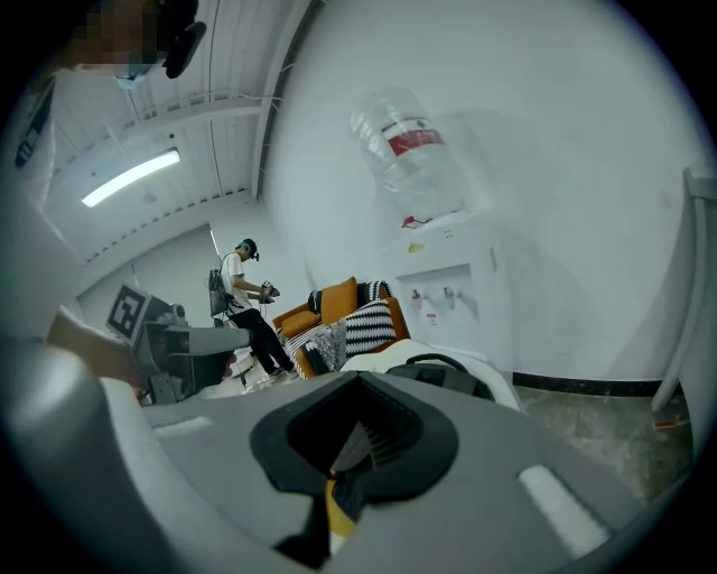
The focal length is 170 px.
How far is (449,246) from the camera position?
0.361 metres

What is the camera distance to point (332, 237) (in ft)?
4.558

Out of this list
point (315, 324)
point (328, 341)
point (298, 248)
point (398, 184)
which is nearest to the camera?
point (398, 184)

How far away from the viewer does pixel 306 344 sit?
30.33 inches

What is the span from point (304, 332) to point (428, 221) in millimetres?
1561

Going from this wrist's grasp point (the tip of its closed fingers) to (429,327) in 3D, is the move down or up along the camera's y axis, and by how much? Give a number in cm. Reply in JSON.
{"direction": "down", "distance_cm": 8.4}

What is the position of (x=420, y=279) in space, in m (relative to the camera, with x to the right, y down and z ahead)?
(0.182, -0.024, 0.477)

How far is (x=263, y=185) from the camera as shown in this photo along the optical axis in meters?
2.372

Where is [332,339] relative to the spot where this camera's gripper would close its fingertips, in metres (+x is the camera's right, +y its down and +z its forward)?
(-0.119, 0.192, 0.680)

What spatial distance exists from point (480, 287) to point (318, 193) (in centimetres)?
137.9

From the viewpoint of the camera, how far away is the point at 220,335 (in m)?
0.159

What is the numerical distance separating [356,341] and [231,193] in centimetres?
353.0

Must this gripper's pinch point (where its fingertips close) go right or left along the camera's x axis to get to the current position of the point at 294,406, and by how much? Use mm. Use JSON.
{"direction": "left", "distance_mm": 20}

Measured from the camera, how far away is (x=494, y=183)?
42.3 cm

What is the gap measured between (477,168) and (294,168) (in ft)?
5.492

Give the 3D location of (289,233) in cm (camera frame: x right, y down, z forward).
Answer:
(-95.8, -75.4, 220.3)

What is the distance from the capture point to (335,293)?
1.315 meters

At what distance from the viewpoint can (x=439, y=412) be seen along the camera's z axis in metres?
0.055

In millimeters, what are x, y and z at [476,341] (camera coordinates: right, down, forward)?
(339, 153, 416)

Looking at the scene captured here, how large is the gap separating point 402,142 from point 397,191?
0.136 meters

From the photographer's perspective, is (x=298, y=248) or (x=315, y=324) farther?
(x=298, y=248)

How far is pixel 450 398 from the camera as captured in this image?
6.4 centimetres

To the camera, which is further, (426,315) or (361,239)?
(361,239)

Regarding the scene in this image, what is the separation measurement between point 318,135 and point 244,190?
8.514 ft

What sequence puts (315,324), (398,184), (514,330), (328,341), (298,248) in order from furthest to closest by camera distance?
(298,248)
(315,324)
(328,341)
(514,330)
(398,184)

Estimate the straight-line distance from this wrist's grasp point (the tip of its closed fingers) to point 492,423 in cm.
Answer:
8.5
